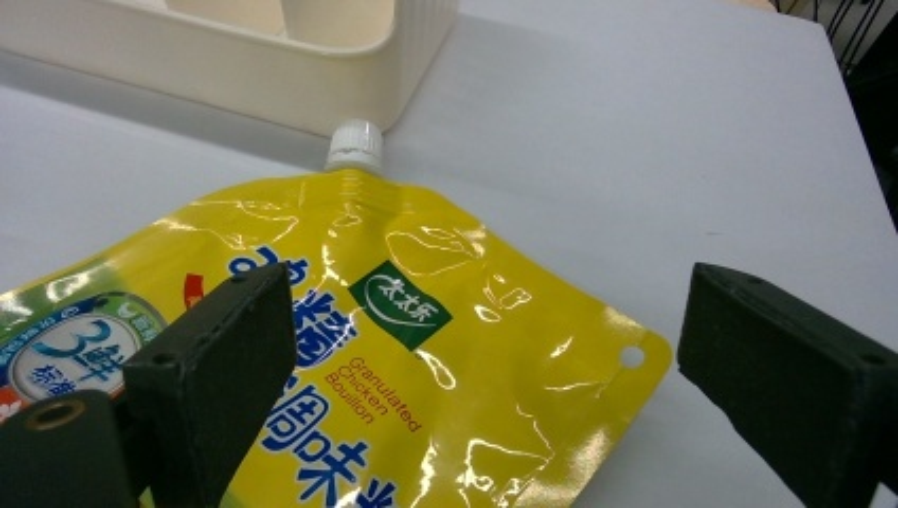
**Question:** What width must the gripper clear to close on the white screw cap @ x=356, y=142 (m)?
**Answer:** 0.019 m

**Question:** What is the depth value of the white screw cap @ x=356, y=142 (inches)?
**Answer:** 6.7 in

